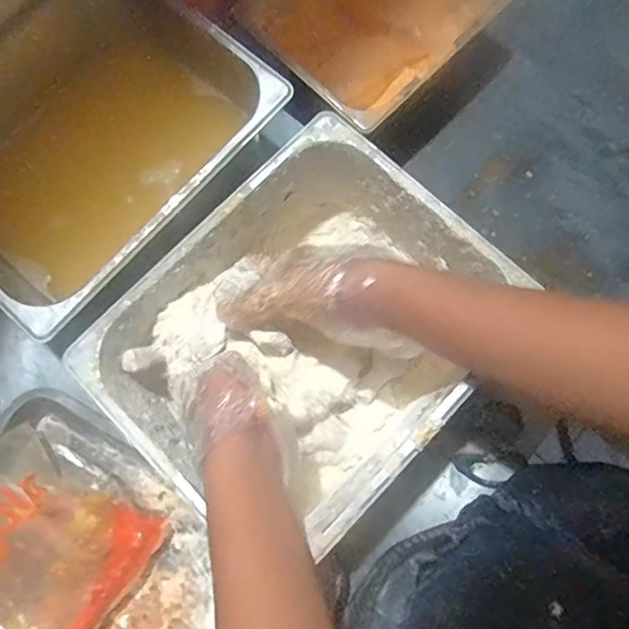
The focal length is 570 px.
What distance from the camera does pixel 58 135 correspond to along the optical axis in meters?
0.576

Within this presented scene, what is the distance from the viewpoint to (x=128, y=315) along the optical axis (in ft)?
1.613

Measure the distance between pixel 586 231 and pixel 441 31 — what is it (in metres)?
0.396

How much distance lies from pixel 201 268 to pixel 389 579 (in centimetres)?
31.1

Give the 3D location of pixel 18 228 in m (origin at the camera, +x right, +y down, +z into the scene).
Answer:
(-0.303, -0.088, 0.580)

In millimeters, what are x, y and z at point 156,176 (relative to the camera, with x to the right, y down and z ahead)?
(-174, -153, 623)

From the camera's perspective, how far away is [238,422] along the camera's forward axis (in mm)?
430

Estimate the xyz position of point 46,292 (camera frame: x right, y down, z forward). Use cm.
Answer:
(-28.0, -2.3, 59.4)

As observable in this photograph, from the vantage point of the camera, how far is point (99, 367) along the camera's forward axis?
1.574 feet

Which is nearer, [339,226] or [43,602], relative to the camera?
[43,602]

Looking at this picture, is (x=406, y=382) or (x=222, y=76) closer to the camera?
(x=406, y=382)

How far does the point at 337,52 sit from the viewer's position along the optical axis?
0.922m

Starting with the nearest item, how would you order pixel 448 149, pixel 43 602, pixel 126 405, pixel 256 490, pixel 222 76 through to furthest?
pixel 256 490 < pixel 126 405 < pixel 43 602 < pixel 222 76 < pixel 448 149

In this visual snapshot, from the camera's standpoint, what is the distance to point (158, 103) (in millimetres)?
613

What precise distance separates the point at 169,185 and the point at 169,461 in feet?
1.022

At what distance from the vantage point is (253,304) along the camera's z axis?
1.508ft

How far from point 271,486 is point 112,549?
21.6 cm

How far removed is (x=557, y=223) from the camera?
902mm

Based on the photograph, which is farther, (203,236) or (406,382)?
(406,382)

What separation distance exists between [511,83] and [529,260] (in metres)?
0.327

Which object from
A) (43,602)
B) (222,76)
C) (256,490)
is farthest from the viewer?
(222,76)

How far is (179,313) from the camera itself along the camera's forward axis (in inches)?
20.64

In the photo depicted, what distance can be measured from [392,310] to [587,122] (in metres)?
0.715
